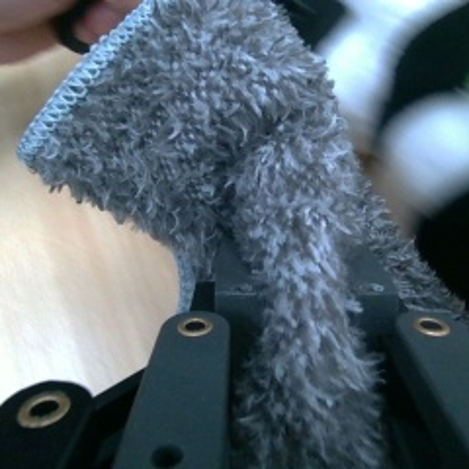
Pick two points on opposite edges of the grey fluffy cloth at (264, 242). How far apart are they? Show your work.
Physical size ≈ 9.2 cm
Opposite edges: (116, 29), (380, 408)
Apparent size = sqrt((380 - 116)^2 + (408 - 29)^2) = 462 px
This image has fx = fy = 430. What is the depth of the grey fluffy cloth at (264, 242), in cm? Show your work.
Depth = focal length * physical size / apparent size = 430 * 9.2 / 462 = 8.6 cm
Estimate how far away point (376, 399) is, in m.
0.070
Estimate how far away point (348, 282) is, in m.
0.079
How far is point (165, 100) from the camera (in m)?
0.093
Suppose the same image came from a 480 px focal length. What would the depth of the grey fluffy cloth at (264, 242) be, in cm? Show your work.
Depth = focal length * physical size / apparent size = 480 * 9.2 / 462 = 9.6 cm
